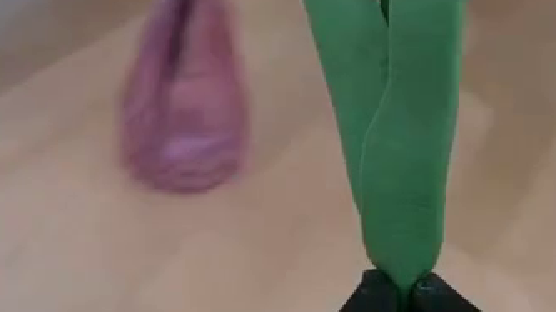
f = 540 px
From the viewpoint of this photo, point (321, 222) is 31.6 centimeters away.
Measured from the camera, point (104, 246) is 28.1 centimeters away.
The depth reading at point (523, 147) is 39.3 centimeters.
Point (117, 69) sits 35.8 centimeters from the camera.
